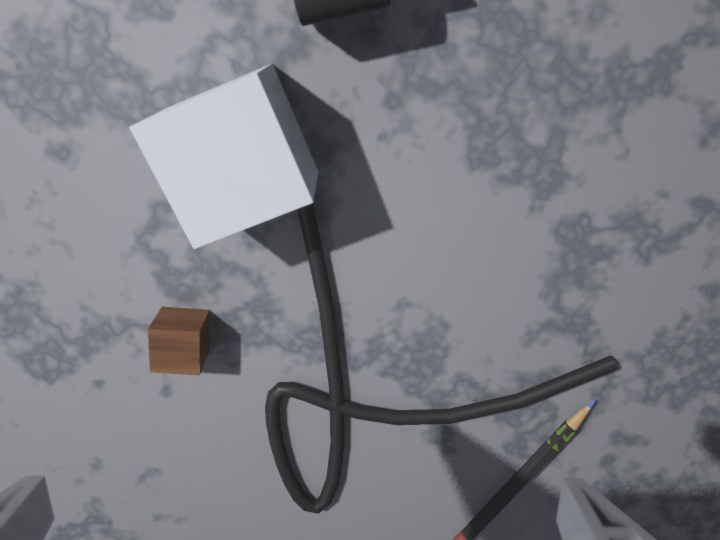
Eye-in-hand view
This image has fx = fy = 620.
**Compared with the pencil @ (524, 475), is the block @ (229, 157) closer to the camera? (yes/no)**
yes

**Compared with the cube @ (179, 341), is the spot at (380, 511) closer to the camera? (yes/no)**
no

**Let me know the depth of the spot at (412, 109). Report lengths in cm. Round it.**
23 centimetres

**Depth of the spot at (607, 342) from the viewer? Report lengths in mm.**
273 millimetres

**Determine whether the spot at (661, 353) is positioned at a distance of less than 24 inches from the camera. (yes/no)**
yes

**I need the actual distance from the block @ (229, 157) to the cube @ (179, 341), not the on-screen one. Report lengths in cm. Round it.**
9 centimetres

